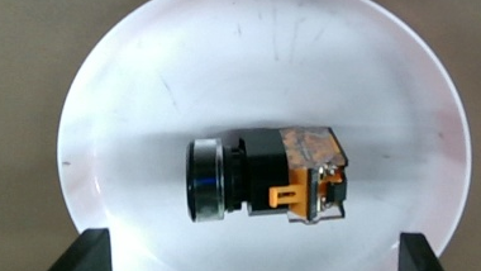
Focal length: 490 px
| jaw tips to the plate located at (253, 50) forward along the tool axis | 6.3 cm |
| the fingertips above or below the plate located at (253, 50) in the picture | below |
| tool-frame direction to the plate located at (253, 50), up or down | up |
